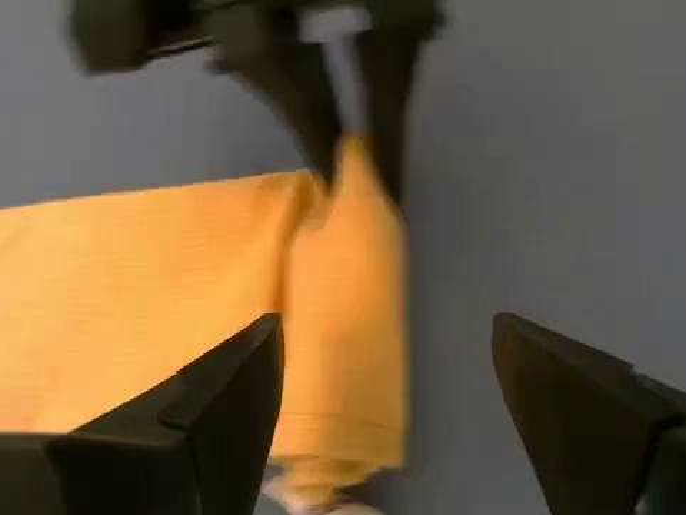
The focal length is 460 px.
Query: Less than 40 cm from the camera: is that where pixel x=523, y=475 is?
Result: Yes
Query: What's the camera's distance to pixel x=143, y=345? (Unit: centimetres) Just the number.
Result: 21.0
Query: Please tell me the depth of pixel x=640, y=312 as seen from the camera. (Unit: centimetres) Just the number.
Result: 17.3
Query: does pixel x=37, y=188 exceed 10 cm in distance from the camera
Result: Yes
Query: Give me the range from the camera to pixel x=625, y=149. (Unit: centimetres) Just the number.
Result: 20.3
